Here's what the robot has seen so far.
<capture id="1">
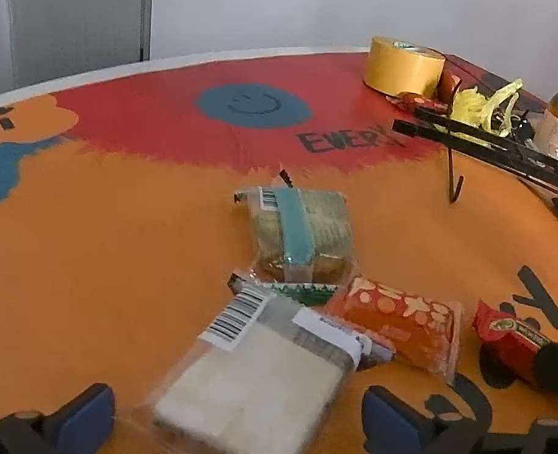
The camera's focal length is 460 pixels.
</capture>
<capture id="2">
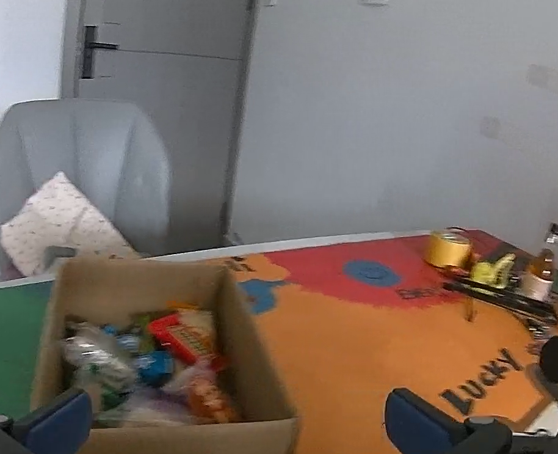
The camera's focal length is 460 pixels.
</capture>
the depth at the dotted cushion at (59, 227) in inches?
39.3
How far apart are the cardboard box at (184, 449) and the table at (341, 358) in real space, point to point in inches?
11.1
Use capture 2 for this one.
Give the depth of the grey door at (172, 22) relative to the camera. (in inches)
73.4
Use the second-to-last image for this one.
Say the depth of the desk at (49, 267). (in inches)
7.8
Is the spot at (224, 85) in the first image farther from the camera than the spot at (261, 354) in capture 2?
yes
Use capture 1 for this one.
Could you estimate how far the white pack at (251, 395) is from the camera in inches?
5.4
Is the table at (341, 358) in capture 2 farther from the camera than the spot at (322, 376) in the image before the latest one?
yes
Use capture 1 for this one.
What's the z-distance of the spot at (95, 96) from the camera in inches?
13.9
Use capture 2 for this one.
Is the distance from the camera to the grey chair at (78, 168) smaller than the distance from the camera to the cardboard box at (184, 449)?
no
